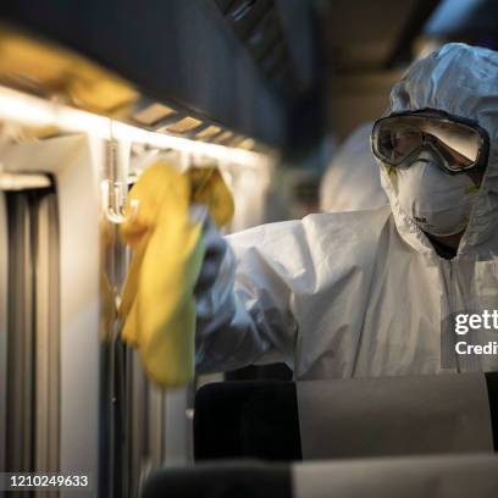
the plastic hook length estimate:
11cm
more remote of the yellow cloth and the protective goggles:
the protective goggles
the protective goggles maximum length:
16cm
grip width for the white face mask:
12cm
